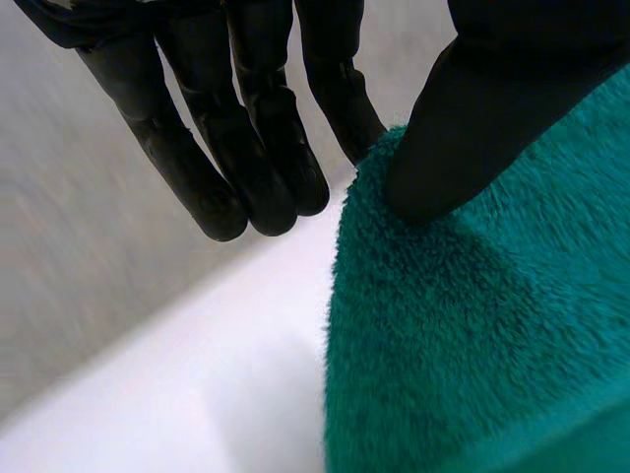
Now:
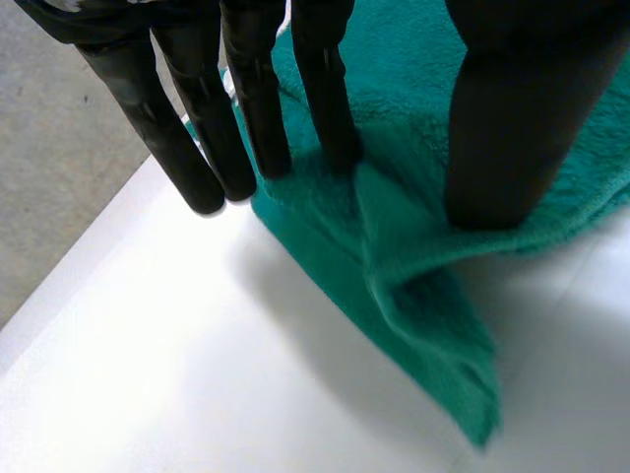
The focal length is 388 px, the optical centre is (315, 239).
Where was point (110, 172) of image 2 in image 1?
[130, 327]
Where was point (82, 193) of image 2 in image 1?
[97, 342]
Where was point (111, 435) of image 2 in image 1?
out of view
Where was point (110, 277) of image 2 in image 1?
[94, 456]
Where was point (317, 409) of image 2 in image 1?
out of view
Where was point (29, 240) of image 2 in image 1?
[30, 378]
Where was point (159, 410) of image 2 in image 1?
out of view
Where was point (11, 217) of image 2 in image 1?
[24, 354]
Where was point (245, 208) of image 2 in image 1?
[244, 437]
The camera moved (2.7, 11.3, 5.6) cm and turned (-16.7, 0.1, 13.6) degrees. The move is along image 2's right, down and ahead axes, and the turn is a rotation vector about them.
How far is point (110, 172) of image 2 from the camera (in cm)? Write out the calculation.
Same point in image 1: (130, 327)
Lens distortion: small
Corrected for the turn = (130, 327) rotated by (16.7, -0.1, -13.6) degrees = (148, 253)
Parallax in y = 253 − 172 = 81 px
Pixels from centre = 253 − 239 = 14 px
Depth = (focal length × move down − pixels from centre × move ahead) / parallax = (388 × 11.3 − 14 × 5.6) / 81 = (4384.4 − 78.4) / 81 = 4306 / 81 = 53.2 cm
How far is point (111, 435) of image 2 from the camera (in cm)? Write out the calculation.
Same point in image 1: out of view, so can't triangulate
Depth ≈ 26.8 cm
